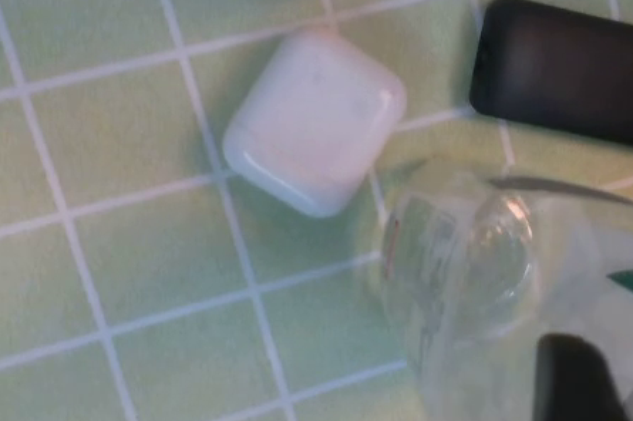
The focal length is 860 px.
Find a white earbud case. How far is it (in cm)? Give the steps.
Position in the image: (317, 120)
Opposite edges: (269, 193), (360, 50)
Apparent size = √((360 − 269)² + (193 − 50)²) = 169 px
Actual size ≈ 5.2 cm
Depth = focal length × actual size / apparent size = 860 × 5.2 / 169 = 26.5 cm
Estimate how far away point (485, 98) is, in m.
0.282
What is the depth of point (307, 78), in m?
0.259
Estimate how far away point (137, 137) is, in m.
0.271
